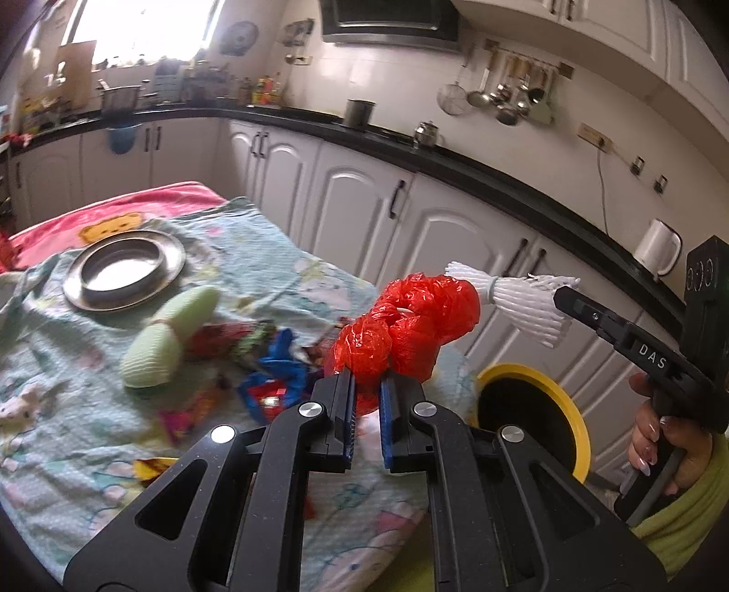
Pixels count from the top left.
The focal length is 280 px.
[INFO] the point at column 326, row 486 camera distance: 0.18 m
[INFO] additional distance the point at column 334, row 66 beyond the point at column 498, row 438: 1.27 m
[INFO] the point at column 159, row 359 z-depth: 0.17 m
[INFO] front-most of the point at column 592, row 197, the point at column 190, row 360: the point at column 190, row 360
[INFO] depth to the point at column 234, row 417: 0.21 m
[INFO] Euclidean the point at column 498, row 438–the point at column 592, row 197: 1.30 m
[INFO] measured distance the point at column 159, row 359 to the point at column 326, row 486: 0.16 m
